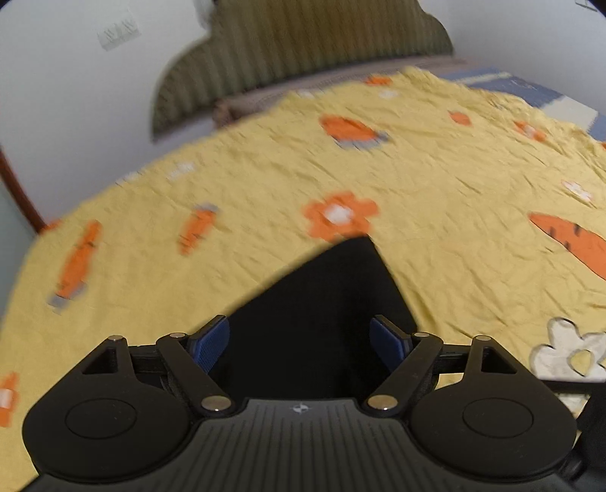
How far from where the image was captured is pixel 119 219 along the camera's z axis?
18.51 inches

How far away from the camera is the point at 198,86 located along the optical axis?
41.59 inches

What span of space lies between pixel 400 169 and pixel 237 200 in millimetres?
253

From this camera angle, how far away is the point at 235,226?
37.8cm

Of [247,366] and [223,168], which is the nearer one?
[247,366]

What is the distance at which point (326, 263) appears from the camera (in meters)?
0.273

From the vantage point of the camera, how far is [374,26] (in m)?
1.229

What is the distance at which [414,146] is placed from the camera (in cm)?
43.9

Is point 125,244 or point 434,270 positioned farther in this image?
point 125,244

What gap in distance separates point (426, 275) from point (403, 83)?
31.49 inches

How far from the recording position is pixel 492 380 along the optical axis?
0.062 meters

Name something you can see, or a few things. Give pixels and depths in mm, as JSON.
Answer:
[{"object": "green ribbed headboard", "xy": [303, 49], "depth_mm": 1168}, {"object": "yellow bedspread", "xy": [265, 182], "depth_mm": 442}]

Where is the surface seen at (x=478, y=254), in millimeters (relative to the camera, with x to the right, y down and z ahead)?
(194, 1, 267)

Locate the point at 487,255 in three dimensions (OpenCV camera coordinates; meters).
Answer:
(0.205, 0.002, 0.263)

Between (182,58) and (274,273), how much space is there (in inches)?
46.74

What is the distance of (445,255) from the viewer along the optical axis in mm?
276

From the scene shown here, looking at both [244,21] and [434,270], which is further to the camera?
[244,21]

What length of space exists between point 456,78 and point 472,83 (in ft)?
0.299
